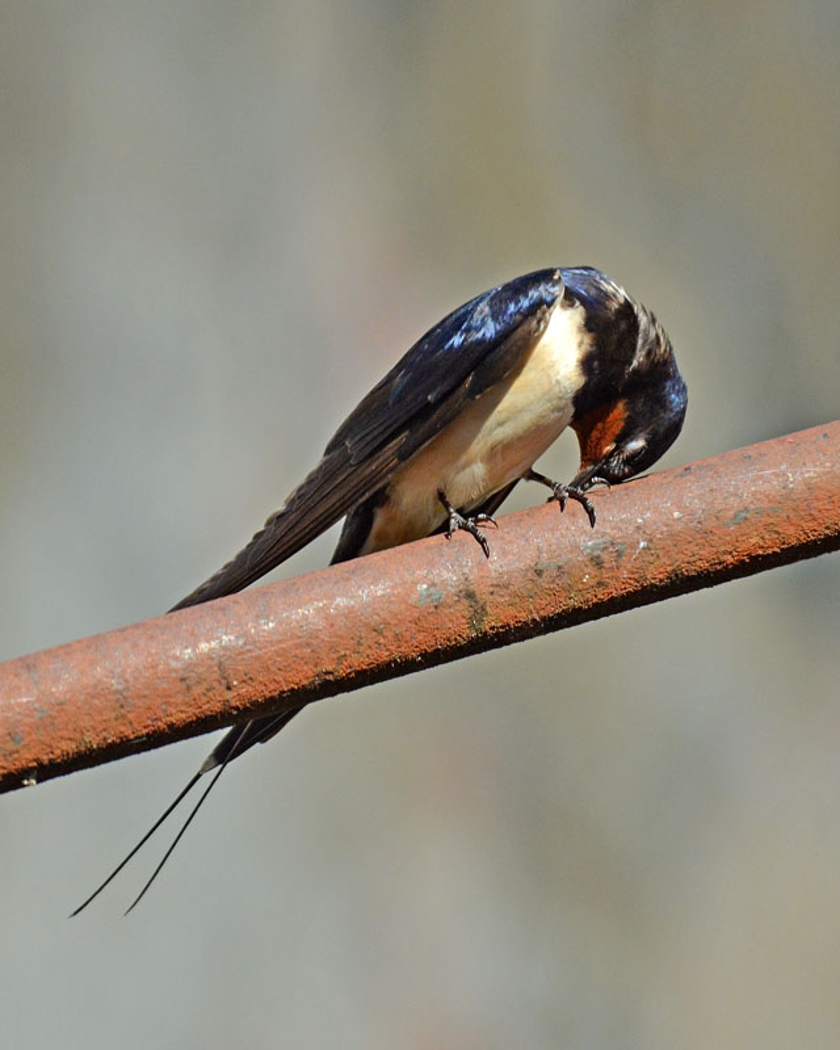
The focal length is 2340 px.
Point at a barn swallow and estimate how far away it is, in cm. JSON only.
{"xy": [467, 440], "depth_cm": 48.0}
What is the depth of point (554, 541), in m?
0.350
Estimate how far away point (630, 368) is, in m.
0.493
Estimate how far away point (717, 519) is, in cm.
34.6
